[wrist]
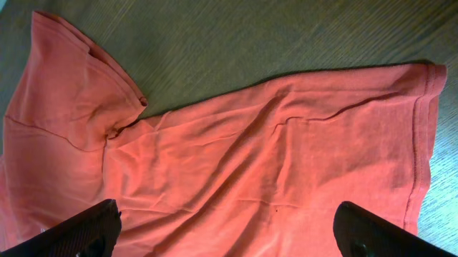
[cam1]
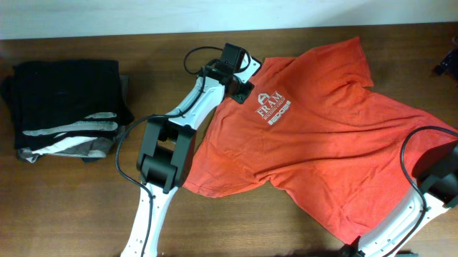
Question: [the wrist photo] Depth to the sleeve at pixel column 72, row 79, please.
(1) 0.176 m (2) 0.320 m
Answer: (2)

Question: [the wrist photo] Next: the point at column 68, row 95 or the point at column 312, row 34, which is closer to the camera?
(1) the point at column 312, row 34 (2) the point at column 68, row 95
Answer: (1)

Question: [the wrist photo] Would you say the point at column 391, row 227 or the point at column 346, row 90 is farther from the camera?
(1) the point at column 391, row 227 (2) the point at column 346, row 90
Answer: (2)

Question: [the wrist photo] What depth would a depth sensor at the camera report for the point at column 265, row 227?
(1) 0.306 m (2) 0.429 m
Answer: (1)

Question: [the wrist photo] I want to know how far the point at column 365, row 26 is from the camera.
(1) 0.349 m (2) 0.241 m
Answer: (2)

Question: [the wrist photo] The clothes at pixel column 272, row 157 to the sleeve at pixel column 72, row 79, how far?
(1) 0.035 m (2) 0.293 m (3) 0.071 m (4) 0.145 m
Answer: (2)

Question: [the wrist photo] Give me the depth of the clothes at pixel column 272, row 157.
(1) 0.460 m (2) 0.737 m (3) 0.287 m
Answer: (3)

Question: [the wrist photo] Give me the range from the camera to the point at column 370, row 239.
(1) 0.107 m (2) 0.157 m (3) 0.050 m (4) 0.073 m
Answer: (4)

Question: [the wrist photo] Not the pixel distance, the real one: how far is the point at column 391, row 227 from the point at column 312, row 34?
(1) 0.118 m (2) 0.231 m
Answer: (2)

